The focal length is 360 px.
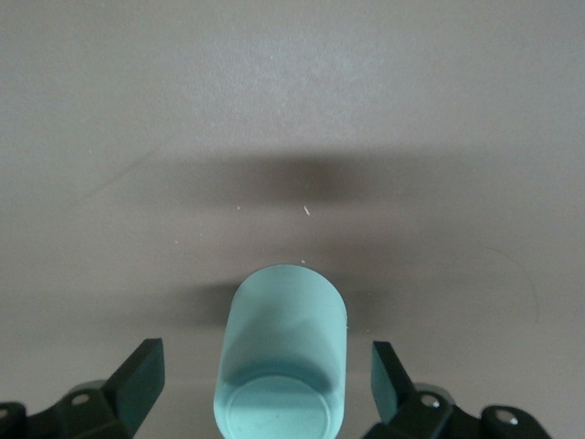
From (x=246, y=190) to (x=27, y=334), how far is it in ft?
0.591

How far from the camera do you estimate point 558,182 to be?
20.1 centimetres

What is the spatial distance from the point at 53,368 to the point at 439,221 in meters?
0.274

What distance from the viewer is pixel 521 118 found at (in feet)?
0.635

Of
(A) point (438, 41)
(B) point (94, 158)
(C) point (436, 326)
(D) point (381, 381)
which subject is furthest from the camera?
(C) point (436, 326)

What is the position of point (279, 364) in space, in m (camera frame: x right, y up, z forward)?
(-0.006, -0.058, 0.144)

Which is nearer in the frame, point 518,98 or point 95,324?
point 518,98

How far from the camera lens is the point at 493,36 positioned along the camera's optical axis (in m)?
0.184

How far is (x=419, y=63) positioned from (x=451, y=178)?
6.6 cm

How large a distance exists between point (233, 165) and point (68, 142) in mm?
97

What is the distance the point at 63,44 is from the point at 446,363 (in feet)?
0.981

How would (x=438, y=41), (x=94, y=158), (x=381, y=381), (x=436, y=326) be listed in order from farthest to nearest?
(x=436, y=326) > (x=94, y=158) > (x=438, y=41) > (x=381, y=381)

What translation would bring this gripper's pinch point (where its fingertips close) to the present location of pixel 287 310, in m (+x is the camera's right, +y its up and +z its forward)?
(0.007, 0.014, 0.018)

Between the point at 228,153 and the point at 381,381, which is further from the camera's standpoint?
the point at 228,153

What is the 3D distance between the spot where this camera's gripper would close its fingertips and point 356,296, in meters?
0.078

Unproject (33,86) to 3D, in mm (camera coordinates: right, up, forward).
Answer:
(-147, 75, 196)

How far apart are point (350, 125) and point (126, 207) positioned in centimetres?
14.0

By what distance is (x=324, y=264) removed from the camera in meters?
0.218

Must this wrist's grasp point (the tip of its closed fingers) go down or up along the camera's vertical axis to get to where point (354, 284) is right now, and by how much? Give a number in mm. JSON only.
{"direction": "up", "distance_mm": 20}

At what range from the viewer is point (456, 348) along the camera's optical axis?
0.754ft

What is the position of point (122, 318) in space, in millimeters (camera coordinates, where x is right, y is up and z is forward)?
(-113, -64, 231)

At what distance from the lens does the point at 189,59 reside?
0.626 ft

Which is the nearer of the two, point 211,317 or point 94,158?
point 94,158

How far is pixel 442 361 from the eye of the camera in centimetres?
23.2

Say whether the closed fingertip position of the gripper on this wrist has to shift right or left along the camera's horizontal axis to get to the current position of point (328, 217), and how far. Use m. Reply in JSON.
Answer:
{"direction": "right", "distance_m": 0.031}

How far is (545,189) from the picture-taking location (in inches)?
7.98

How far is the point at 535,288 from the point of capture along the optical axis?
21.8 centimetres
